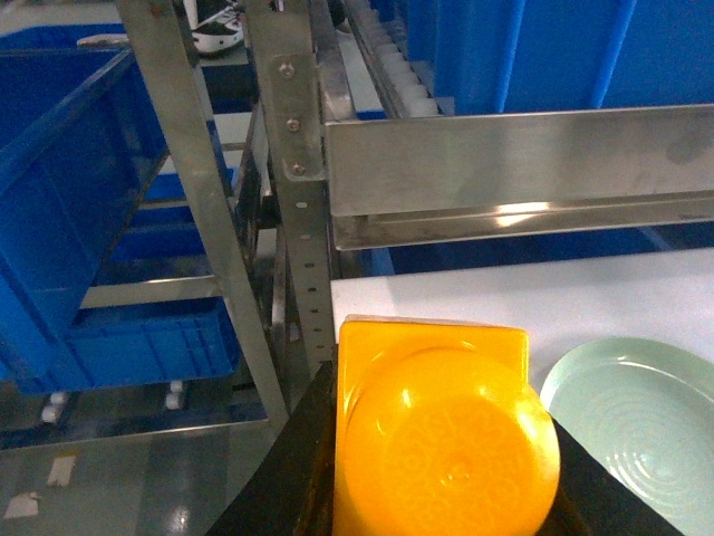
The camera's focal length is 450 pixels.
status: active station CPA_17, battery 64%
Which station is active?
The active station is CPA_17.
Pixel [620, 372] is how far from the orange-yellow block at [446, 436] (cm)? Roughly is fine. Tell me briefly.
That's roughly 36 cm.
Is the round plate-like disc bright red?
No, the disc is pale green.
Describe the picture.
A glossy orange-yellow object is held up close by a dark gripper, with a pale green disc on a white surface, metal shelving or conveyor framing and blue bins behind it.
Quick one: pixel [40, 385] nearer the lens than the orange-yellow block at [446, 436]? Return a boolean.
false
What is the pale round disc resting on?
It is resting on a flat white surface.
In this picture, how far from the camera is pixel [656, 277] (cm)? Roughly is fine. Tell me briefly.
The depth is 44 cm.
